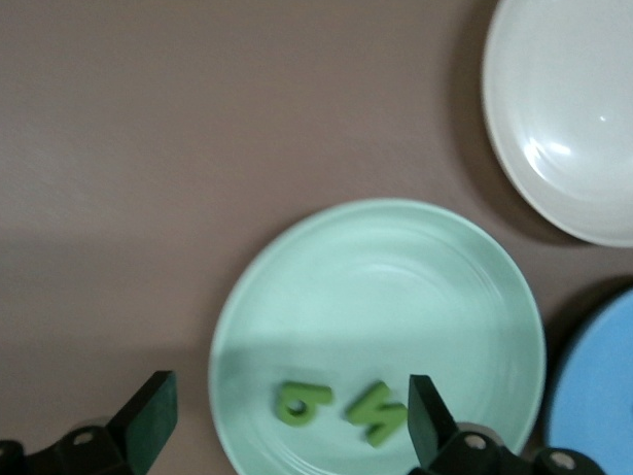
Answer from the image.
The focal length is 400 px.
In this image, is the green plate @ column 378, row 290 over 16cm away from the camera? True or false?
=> True.
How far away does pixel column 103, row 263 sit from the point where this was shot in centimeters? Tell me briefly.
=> Maybe 22.4cm.
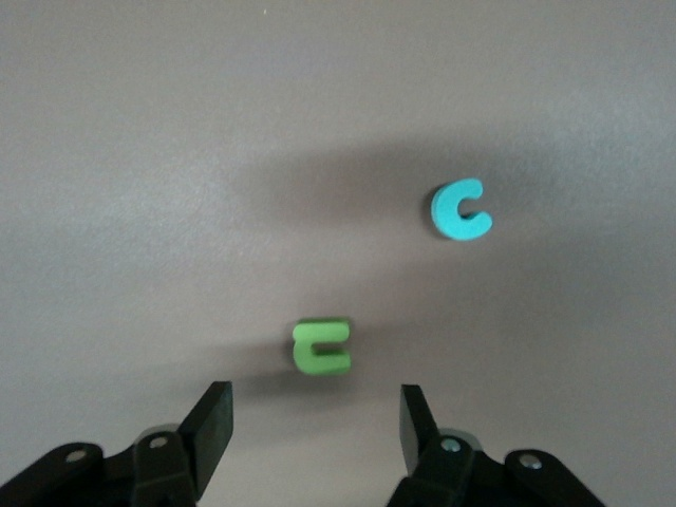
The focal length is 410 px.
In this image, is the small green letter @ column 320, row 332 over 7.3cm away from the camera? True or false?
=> True.
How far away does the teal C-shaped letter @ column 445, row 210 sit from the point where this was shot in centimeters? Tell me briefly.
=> Maybe 16.9cm.
